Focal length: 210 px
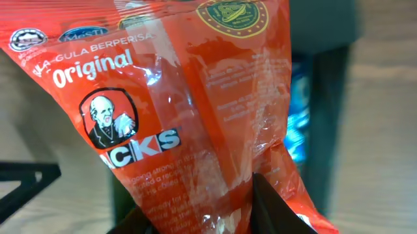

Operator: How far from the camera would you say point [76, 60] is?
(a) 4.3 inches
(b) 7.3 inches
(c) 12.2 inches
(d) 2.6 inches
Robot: (d)
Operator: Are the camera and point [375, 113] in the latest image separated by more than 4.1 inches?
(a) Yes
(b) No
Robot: (a)
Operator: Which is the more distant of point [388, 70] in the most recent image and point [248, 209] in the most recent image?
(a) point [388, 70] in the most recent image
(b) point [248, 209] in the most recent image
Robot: (a)
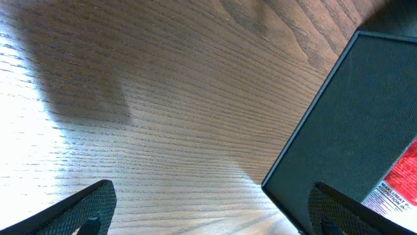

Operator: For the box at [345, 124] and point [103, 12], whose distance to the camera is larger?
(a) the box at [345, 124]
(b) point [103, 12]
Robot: (a)
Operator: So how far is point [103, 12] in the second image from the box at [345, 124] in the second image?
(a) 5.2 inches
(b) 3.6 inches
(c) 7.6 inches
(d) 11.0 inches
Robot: (c)
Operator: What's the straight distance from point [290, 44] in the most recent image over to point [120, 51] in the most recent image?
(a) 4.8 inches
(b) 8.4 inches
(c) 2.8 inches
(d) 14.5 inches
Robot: (a)
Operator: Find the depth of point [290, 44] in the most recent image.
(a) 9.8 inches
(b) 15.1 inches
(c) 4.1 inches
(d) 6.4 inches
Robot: (d)
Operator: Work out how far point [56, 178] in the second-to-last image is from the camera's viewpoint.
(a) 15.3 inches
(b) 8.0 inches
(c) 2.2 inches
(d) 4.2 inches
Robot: (b)
